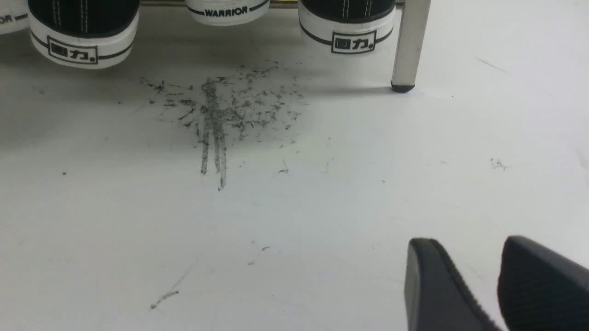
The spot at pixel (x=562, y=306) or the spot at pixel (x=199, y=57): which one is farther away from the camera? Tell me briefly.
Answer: The more distant is the spot at pixel (x=199, y=57).
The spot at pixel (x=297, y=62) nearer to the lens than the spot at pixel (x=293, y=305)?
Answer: Nope.
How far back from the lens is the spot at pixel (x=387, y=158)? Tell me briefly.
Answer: Estimated at 32 cm.
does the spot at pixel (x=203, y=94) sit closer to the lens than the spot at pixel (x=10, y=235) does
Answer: Nope.
